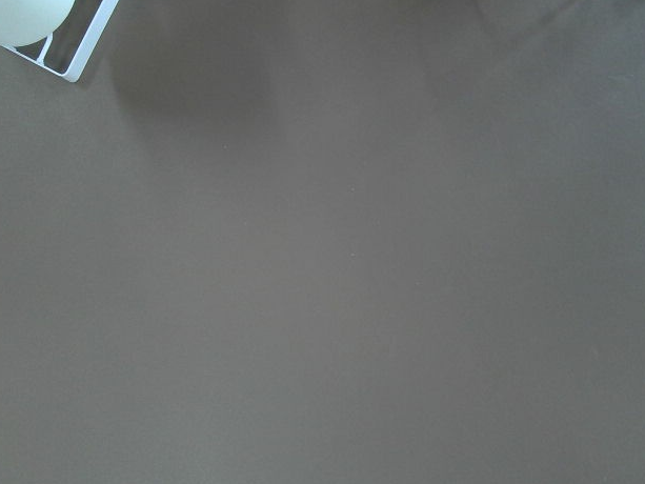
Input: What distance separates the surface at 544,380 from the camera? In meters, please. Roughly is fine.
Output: Its depth is about 0.34 m.
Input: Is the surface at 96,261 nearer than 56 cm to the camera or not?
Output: Yes
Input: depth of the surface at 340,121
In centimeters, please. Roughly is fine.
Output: Close to 36 cm.
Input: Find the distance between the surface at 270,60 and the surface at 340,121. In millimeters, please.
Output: About 69 mm apart.
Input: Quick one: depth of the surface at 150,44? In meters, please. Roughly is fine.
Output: 0.37 m, roughly.
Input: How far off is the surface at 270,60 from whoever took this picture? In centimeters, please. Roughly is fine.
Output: Maybe 36 cm.
